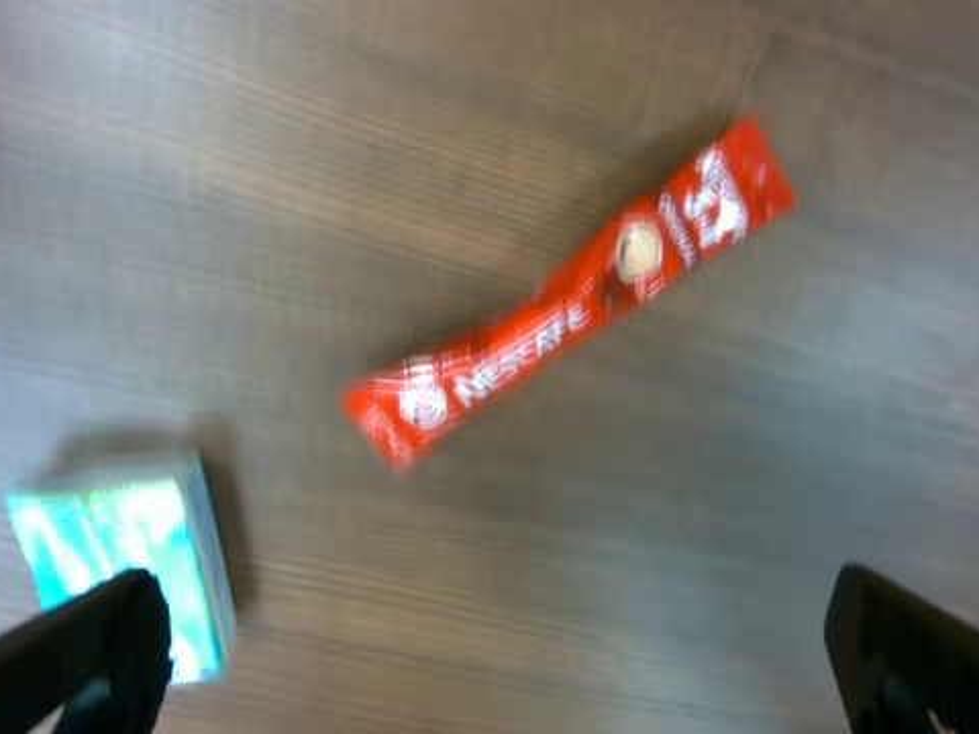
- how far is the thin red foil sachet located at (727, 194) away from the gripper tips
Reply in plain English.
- Measured at the fingertips, my distance to the thin red foil sachet located at (727, 194) is 15.6cm.
